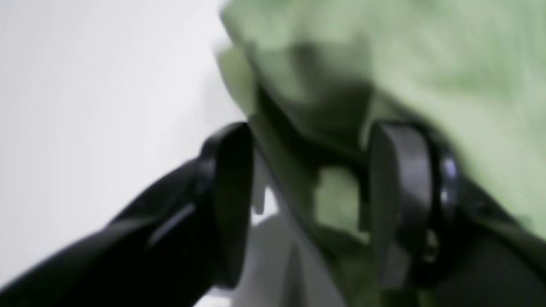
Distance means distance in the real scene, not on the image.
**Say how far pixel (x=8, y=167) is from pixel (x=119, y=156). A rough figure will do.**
That's roughly 3 in.

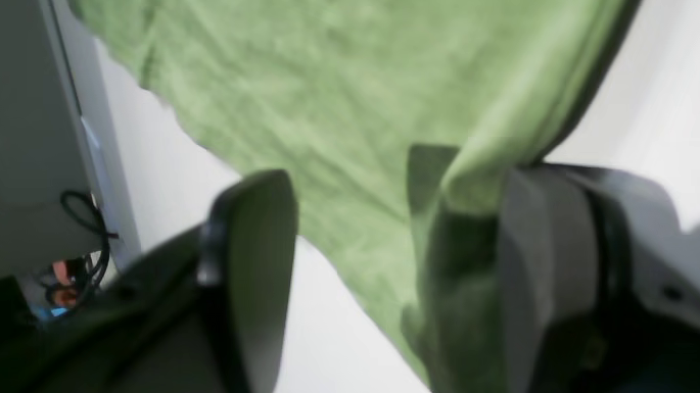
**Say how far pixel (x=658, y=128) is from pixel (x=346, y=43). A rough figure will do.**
That's roughly 4 in.

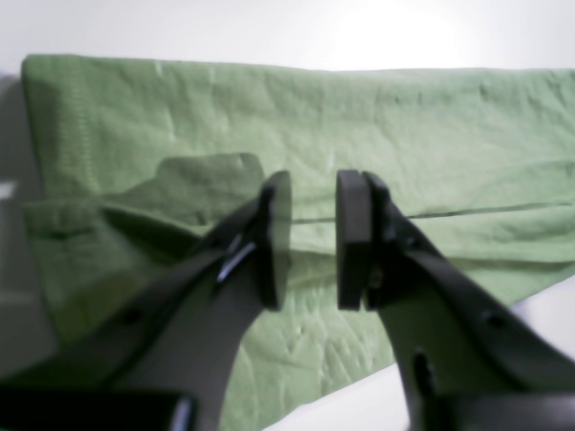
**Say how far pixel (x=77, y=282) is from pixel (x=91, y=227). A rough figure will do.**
That's roughly 1 in.

